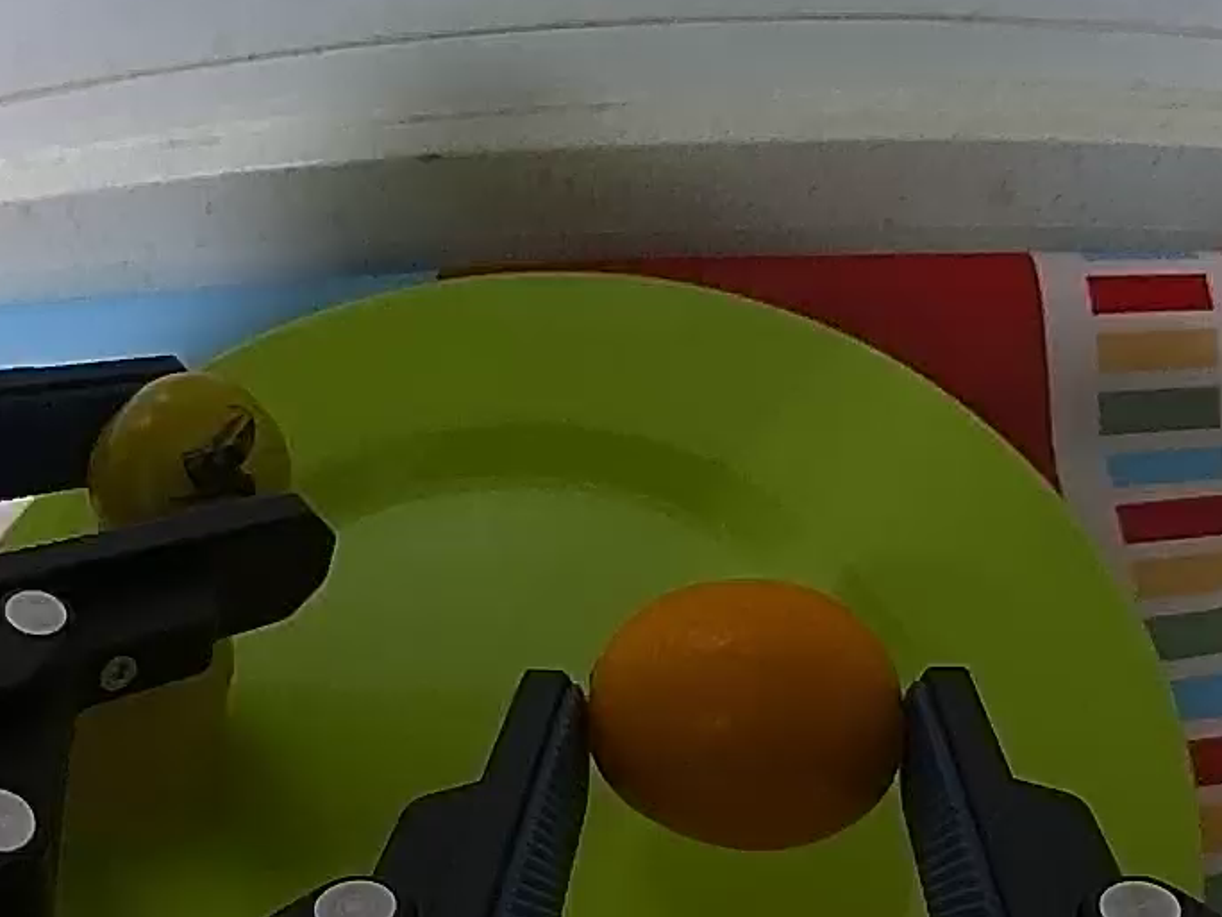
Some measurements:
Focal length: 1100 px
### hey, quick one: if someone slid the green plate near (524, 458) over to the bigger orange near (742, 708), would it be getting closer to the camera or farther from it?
closer

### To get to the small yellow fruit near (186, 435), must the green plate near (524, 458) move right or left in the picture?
left

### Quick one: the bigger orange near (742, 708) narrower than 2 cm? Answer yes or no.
No.

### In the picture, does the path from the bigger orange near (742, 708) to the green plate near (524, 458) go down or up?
up

